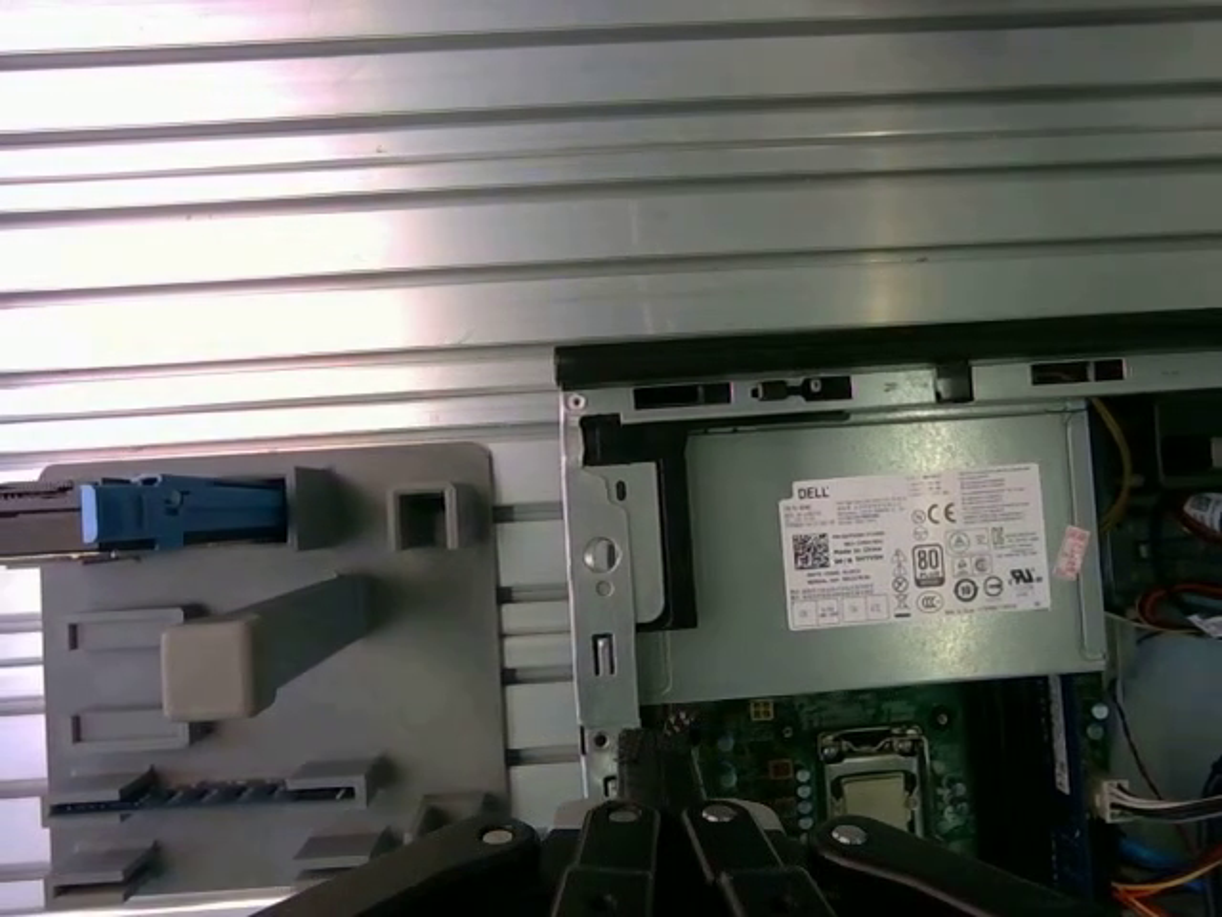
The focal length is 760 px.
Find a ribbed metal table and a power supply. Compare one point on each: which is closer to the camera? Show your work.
Ribbed metal table: pixel (575, 191), depth ≈ 37.8 cm
Power supply: pixel (860, 575), depth ≈ 21.6 cm
Compare the depths: 21.6 < 37.8
Answer: power supply
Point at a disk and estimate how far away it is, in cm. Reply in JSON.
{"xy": [174, 512], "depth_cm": 24.4}
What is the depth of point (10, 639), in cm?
36.5
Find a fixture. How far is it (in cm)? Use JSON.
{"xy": [442, 690], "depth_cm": 36.4}
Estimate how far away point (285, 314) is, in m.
0.373
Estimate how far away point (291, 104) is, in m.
0.375
